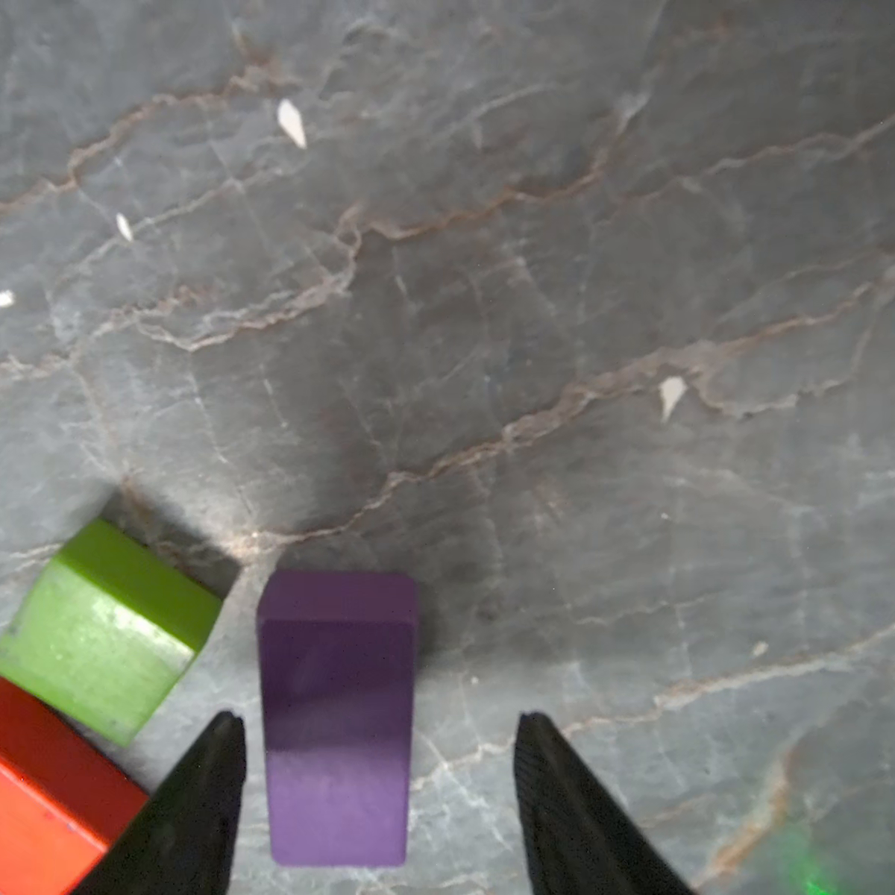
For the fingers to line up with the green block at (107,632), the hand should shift 5 centimetres left.
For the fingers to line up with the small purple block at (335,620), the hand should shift 1 centimetre left.
